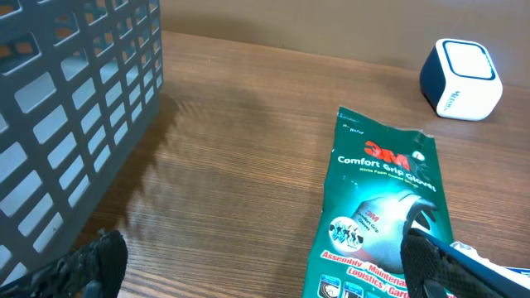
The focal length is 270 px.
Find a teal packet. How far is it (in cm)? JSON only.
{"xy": [383, 190], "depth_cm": 27.8}
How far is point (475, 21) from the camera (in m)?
0.49
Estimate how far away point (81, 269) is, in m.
0.07
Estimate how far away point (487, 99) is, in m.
0.41
